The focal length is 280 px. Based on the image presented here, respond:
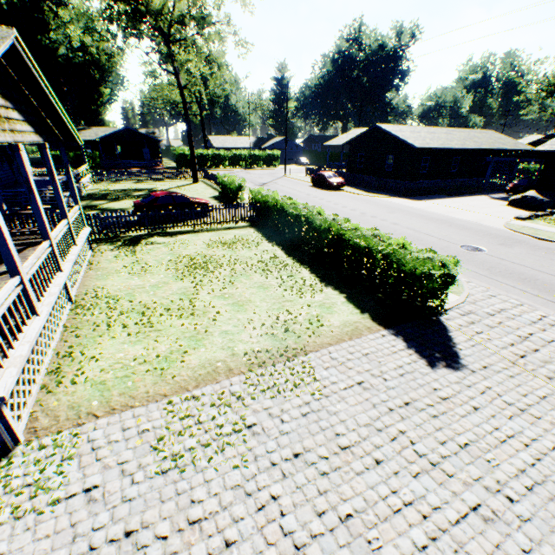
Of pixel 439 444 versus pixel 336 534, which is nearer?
pixel 336 534

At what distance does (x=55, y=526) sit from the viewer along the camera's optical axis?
3689 mm

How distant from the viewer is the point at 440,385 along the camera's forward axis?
599cm

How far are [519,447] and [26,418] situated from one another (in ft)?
28.7

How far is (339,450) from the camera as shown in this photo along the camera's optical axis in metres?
4.68

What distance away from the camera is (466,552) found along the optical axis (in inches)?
139

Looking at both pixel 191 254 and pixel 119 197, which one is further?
pixel 119 197

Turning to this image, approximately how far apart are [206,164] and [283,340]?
5089 cm

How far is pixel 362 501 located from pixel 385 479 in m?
0.52

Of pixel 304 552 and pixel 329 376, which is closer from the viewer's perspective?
pixel 304 552

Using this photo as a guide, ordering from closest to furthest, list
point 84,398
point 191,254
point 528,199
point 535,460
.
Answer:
1. point 535,460
2. point 84,398
3. point 191,254
4. point 528,199

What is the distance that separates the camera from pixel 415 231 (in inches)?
651

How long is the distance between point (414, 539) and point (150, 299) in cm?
843

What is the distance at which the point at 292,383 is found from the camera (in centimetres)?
596

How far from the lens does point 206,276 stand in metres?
10.5

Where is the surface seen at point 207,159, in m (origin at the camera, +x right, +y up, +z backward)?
(-12.88, 21.83, -51.19)

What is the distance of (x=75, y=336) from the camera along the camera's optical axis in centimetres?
722

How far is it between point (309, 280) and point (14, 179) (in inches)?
1140

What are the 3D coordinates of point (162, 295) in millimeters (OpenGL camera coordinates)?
(-3830, -593, -9250)

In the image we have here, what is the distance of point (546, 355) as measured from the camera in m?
6.84

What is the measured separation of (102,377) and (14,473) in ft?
6.40

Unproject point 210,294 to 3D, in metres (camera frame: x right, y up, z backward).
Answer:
(-2.27, -0.57, -9.37)

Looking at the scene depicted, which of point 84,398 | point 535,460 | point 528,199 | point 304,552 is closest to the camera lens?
point 304,552
